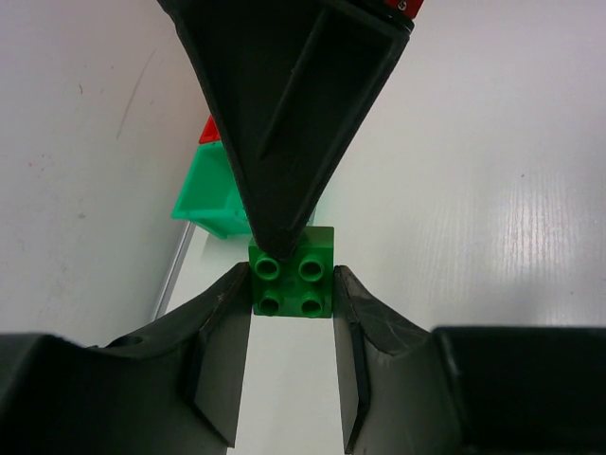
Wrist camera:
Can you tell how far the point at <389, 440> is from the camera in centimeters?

6.2

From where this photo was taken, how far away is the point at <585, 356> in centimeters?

3.2

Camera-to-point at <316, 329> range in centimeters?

40.6

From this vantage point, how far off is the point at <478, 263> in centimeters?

34.4

